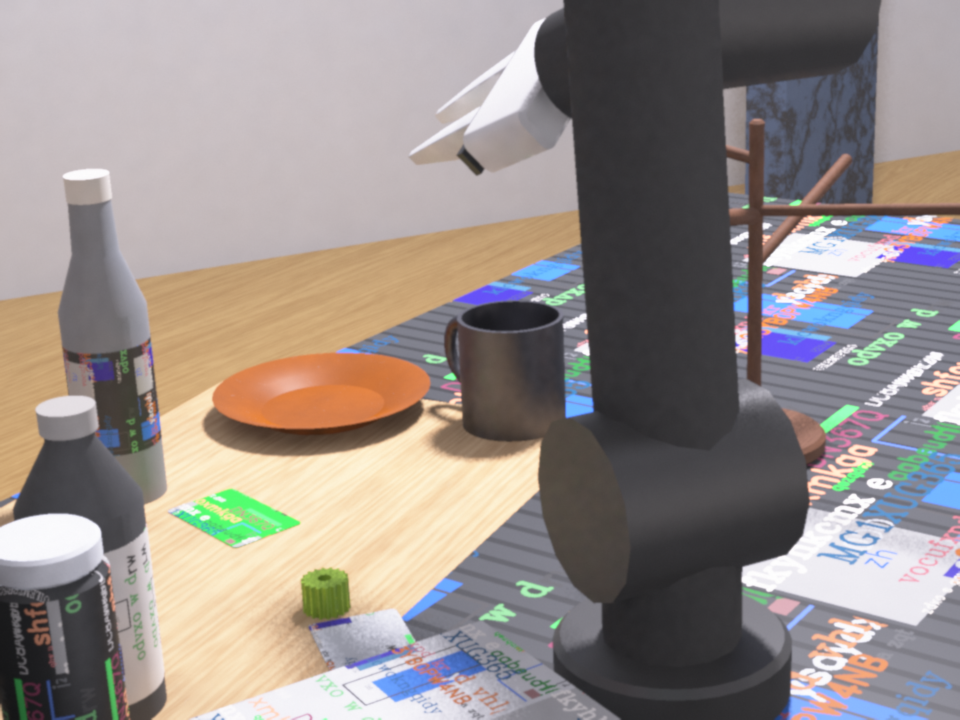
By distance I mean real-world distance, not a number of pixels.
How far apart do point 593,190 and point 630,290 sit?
0.051 meters

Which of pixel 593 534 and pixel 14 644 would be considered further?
pixel 593 534

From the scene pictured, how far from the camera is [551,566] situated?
1054mm

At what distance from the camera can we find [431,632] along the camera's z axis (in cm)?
98.0

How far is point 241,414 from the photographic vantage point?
129.4 centimetres

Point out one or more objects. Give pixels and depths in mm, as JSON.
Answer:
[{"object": "bottle", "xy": [110, 335], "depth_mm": 1125}, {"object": "card", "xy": [234, 517], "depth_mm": 1143}]

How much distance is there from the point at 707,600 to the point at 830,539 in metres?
0.246

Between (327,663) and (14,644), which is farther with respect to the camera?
(327,663)

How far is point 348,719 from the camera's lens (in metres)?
0.780

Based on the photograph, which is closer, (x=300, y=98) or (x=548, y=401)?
(x=548, y=401)

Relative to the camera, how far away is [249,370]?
1374 millimetres

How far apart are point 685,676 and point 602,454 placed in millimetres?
128

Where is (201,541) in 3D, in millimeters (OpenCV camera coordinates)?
(-184, 120, 1111)

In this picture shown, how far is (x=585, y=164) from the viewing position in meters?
0.812

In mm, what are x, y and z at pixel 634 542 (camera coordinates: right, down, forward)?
(74, 88, 807)

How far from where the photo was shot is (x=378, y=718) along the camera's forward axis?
78.0 centimetres

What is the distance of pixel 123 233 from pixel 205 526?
3.176 meters

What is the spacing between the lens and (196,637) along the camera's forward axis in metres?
0.986
